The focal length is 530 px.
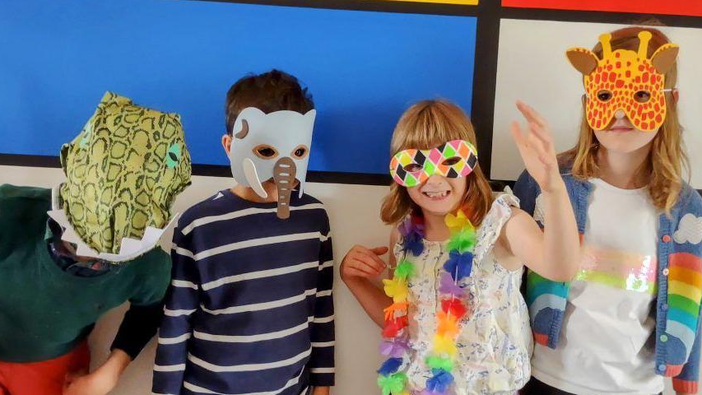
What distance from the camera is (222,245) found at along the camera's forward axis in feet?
3.97

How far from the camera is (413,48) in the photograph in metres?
1.35

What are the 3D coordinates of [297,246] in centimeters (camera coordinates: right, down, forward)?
(-13, 12, 126)

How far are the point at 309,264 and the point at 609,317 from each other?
0.70m

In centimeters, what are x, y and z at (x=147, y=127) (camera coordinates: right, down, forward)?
(-37, -13, 95)

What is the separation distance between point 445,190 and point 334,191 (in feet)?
1.10

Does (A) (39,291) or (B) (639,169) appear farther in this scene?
(B) (639,169)

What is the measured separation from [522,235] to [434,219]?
0.24m

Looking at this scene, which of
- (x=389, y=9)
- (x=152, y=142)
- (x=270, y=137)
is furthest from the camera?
(x=389, y=9)

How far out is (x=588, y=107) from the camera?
46.2 inches

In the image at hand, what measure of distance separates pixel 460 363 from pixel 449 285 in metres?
0.18

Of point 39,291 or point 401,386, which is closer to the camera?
point 39,291

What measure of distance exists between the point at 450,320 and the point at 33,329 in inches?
34.8

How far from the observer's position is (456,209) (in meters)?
1.20

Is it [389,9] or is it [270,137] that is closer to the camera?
[270,137]

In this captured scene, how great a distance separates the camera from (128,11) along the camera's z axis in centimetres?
131

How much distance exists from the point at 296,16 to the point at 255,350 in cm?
82

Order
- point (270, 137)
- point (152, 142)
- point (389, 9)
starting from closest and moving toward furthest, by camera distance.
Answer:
1. point (152, 142)
2. point (270, 137)
3. point (389, 9)

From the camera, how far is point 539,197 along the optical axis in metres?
1.26

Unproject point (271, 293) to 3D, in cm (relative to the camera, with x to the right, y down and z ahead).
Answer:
(-18, 22, 123)

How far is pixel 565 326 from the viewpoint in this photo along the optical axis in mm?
1248

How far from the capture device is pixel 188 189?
1.37 metres

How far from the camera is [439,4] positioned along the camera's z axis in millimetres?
1338
